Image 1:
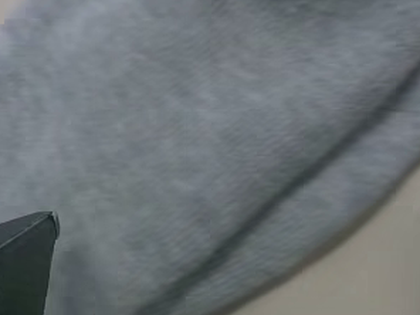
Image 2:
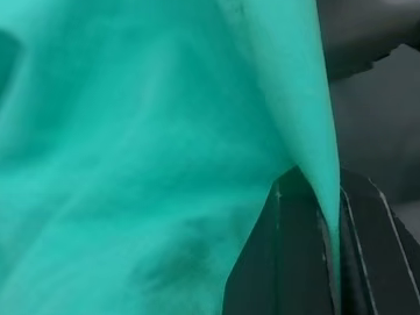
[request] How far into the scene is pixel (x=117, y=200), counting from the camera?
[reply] I'd say 9.9 centimeters.
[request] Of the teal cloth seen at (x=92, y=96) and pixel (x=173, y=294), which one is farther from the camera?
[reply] The teal cloth seen at (x=92, y=96) lies farther out.
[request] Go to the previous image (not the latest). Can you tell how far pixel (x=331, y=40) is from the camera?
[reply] 10.8 centimeters from the camera.
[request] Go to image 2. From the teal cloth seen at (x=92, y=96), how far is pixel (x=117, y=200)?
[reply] It comes to 3.0 centimeters.
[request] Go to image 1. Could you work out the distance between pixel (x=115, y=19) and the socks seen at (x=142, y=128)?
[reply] Around 2.5 centimeters, point to point.
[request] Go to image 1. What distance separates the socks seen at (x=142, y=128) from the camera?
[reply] 11.3 centimeters or so.
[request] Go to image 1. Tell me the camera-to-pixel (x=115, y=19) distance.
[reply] 11.9 centimeters.
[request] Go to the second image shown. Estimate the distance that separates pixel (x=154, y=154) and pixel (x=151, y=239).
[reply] Approximately 1.9 centimeters.
